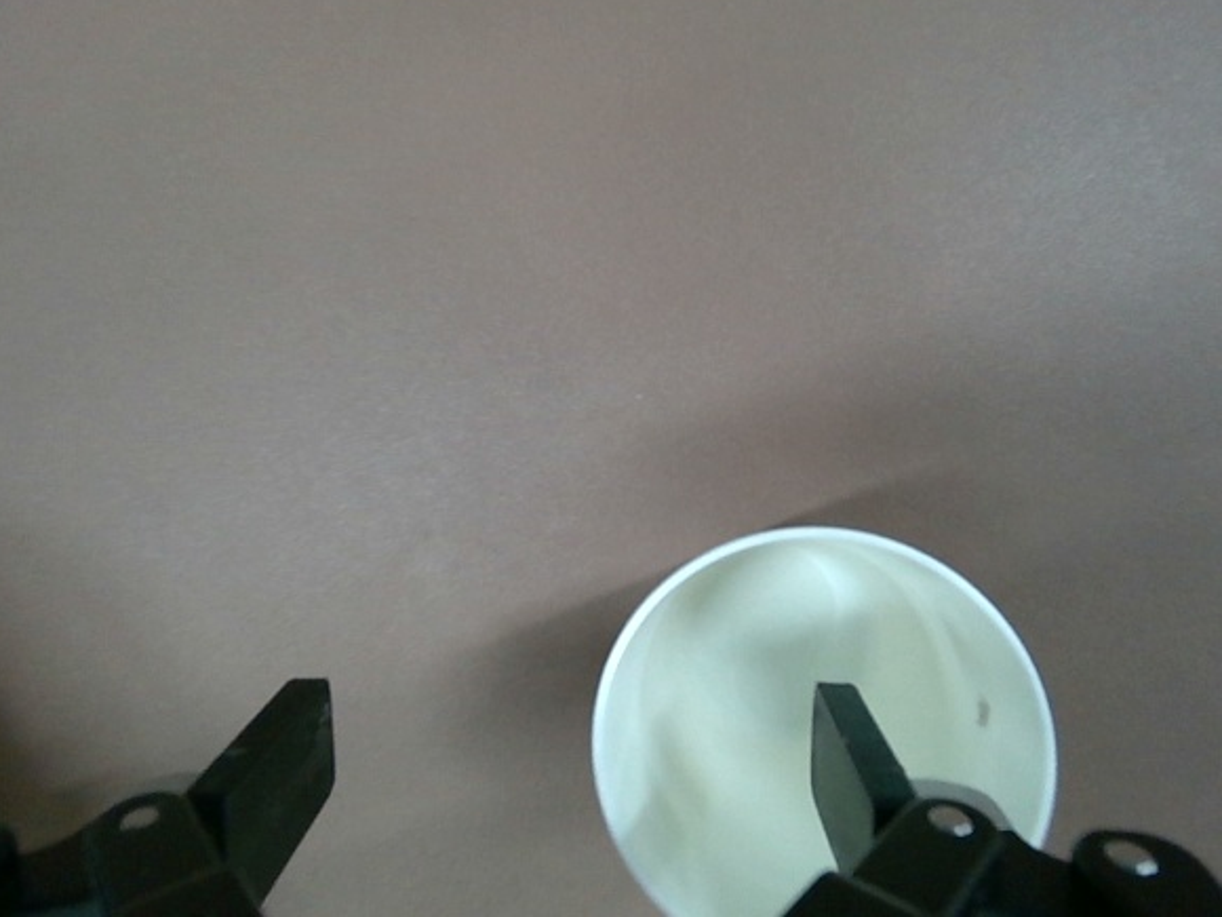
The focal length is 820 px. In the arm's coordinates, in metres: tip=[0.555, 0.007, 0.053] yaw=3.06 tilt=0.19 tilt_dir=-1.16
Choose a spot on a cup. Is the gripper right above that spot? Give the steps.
Cup: pixel (704, 705)
Where the gripper would land: (606, 664)
Gap right in the image: about 0.026 m
Gap up in the image: about -0.009 m
Image right, in the arm's axes = (cos(yaw), sin(yaw)) = (cos(3.06), sin(3.06)) = (-0.997, 0.082)
Image up, in the arm's axes = (-sin(yaw), cos(yaw)) = (-0.082, -0.997)
Move = gap right * image right + gap up * image up = 0.026 * (-0.997, 0.082) + (-0.009) * (-0.082, -0.997) = (-0.025, 0.011) m
Target = tip + move = (0.555, 0.007) + (-0.025, 0.011) = (0.530, 0.018) m
Length of the move = sqrt((-0.025)^2 + 0.011^2) = 0.027 m
Lined up (within 0.02 m)? 0.027 >= 0.02, so no
